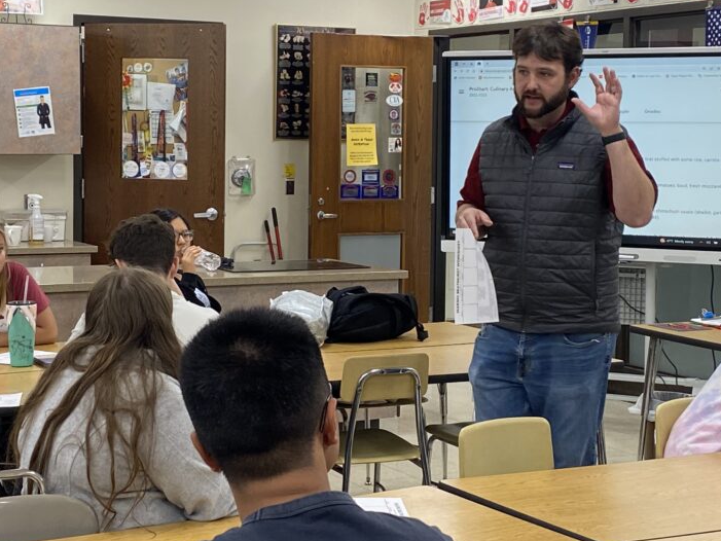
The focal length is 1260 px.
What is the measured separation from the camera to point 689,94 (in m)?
6.67

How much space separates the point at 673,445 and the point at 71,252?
5.12 metres

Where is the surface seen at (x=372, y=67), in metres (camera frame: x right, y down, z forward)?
(0.09, -1.42, 8.73)

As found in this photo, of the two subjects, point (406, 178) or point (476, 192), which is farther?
point (406, 178)

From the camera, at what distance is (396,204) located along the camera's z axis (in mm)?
8876

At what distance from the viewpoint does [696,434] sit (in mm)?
3463

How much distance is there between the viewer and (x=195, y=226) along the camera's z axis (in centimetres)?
837

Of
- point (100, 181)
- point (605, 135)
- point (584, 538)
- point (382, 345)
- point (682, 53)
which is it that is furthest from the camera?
point (100, 181)

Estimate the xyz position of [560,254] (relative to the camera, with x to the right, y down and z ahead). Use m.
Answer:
(0.55, -0.04, 3.49)

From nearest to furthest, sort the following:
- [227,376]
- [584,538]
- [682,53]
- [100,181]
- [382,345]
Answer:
[227,376] < [584,538] < [382,345] < [682,53] < [100,181]

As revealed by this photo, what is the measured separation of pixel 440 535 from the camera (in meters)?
1.44

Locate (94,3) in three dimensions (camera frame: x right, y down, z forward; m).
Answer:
(-1.80, -1.80, 8.40)

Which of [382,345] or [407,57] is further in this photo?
[407,57]

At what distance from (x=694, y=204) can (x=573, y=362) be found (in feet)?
11.5

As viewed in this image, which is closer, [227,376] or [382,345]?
[227,376]

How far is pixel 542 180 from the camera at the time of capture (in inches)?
138

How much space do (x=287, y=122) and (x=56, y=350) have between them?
15.5 ft

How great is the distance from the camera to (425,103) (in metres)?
8.88

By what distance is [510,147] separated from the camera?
3564mm

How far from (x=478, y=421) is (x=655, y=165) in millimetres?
3597

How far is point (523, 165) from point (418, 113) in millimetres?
5392

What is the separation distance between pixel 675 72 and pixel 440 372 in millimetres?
2941

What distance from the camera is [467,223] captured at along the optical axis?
11.7 ft
